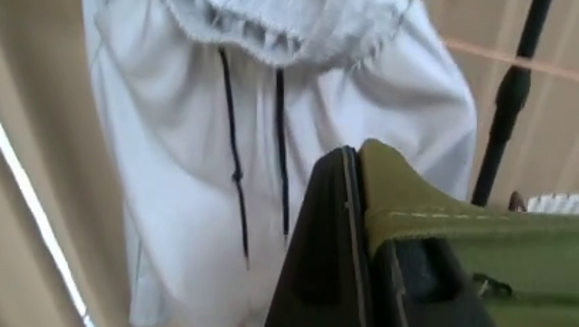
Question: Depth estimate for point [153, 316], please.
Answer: 82.8 cm

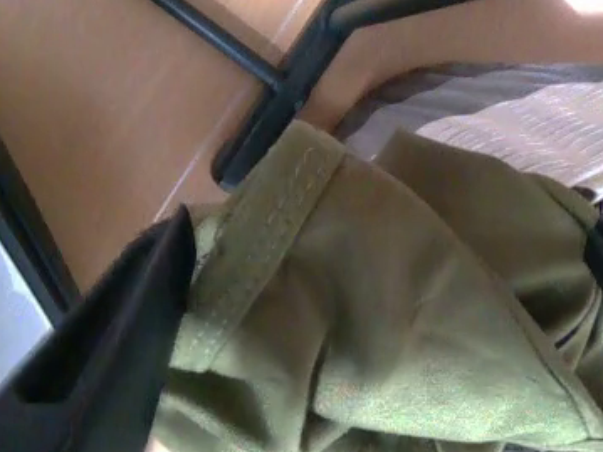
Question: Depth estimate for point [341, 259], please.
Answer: 12.4 cm

